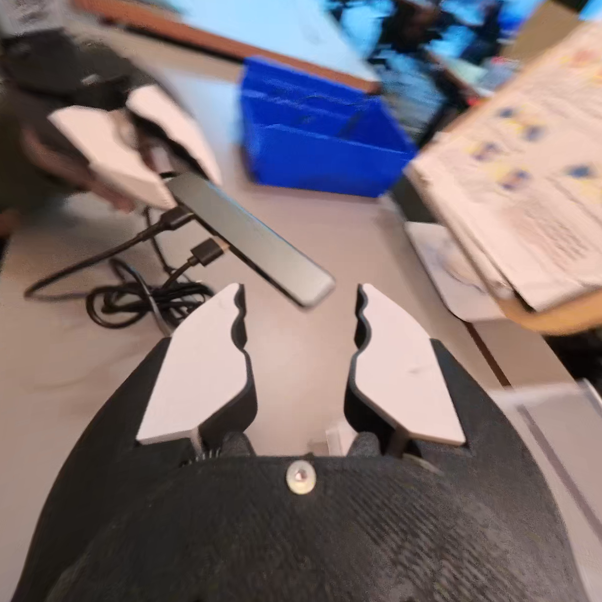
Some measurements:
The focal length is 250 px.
Prompt: Which is the more distant of the blue bin at (319, 146) and the point at (41, 340)?
1) the point at (41, 340) 2) the blue bin at (319, 146)
Response: 2) the blue bin at (319, 146)

Prompt: The point at (577, 377) vs the point at (121, 426): how much deeper into the scene is the first?
1) 2981 millimeters 2) 1480 millimeters 3) 735 millimeters 4) 365 millimeters
Response: 2) 1480 millimeters

Prompt: How far is the blue bin at (319, 146) from the grey table at (325, 228)?
1) 264 millimeters 2) 122 millimeters
Response: 2) 122 millimeters

Prompt: distance camera the grey table at (325, 228)
1) 737 millimeters 2) 435 millimeters
Response: 2) 435 millimeters

Prompt: Please tell me the depth of the point at (282, 169) as seen from the camera.
1) 415 millimeters 2) 674 millimeters
Response: 1) 415 millimeters

Prompt: Find which of the point at (264, 115) and the point at (240, 417) lies farther from the camera.
1) the point at (264, 115) 2) the point at (240, 417)
Response: 1) the point at (264, 115)

Prompt: Length of the straight line joining the point at (121, 426) and the point at (569, 34)?
1) 2165 millimeters 2) 3368 millimeters
Response: 1) 2165 millimeters

